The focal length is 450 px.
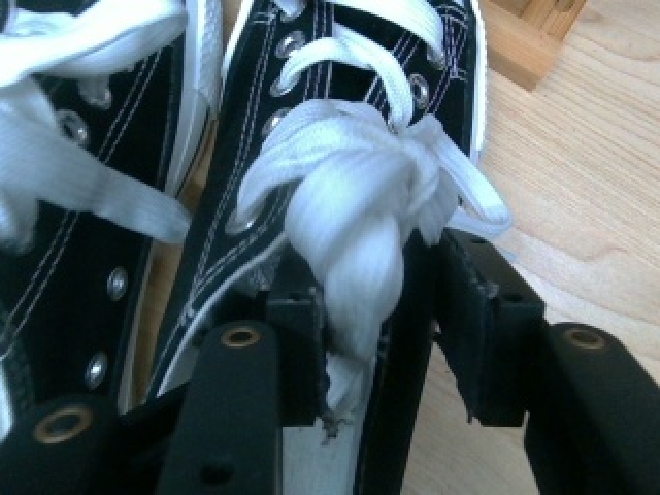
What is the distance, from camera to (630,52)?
19.7 centimetres

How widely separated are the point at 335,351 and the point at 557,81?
0.562 feet

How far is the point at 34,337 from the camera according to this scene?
0.088m

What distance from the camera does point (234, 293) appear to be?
83mm

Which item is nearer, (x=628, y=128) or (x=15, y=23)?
(x=15, y=23)

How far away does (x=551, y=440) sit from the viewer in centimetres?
6.7

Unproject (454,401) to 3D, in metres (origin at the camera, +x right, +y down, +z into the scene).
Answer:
(0.043, 0.053, 0.152)

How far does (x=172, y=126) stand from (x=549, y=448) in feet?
0.414

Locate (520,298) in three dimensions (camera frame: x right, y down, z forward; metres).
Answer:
(0.033, 0.009, 0.075)

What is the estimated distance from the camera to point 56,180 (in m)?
0.082

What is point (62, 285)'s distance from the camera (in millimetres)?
96

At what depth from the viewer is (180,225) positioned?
0.413ft

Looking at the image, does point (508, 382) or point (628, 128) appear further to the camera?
point (628, 128)

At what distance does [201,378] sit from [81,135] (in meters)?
0.079

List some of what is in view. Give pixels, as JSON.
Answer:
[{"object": "white lace", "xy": [357, 238]}]

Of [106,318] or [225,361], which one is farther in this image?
[106,318]

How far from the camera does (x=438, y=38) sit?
0.133m

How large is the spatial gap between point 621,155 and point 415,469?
15.0 centimetres
